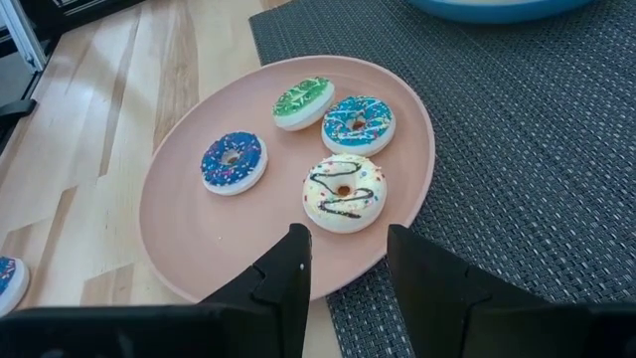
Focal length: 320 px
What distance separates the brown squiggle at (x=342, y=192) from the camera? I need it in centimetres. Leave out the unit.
18.8

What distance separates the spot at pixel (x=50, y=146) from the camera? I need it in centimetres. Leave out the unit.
33.5

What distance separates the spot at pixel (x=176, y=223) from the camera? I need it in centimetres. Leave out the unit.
21.1

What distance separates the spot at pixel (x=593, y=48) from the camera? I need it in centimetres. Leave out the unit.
22.8

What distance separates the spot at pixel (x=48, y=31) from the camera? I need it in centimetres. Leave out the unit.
50.4

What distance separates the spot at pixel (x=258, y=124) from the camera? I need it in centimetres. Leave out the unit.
25.9

